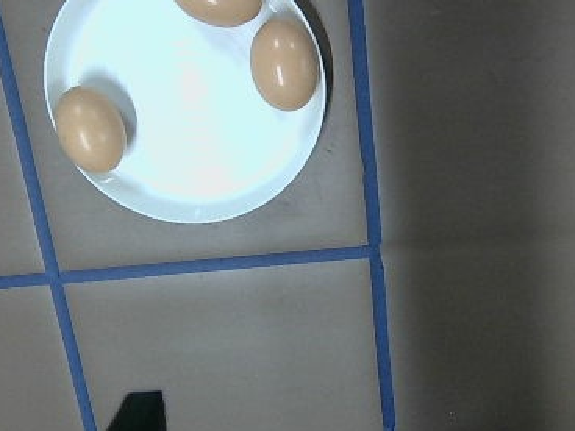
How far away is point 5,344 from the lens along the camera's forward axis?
56.6cm

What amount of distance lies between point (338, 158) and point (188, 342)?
184 millimetres

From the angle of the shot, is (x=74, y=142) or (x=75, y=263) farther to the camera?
(x=75, y=263)

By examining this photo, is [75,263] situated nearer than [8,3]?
No

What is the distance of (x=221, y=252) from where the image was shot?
0.525 metres

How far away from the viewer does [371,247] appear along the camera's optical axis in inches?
20.23

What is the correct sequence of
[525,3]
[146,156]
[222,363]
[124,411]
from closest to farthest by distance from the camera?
[124,411] → [525,3] → [146,156] → [222,363]

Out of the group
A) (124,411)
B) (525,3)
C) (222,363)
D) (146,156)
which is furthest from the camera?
(222,363)

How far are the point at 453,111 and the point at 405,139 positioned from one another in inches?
1.46

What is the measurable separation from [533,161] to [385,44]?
0.129 metres

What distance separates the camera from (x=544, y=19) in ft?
1.472

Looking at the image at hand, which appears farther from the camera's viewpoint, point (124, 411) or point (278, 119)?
point (278, 119)

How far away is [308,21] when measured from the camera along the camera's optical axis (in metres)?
0.461

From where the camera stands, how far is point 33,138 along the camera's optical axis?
1.658ft

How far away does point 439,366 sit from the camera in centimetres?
54.4

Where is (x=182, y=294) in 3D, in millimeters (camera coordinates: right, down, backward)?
(-77, 58, -539)

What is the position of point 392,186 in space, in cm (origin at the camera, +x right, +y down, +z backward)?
(7.3, -2.0, -49.7)

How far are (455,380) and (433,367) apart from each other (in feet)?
0.065

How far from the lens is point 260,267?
52.6cm

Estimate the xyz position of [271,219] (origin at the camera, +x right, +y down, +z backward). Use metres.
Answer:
(-0.011, 0.003, -0.513)

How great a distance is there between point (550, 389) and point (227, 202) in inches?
11.03

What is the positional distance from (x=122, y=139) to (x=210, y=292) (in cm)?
13.2

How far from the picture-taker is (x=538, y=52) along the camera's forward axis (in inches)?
17.96
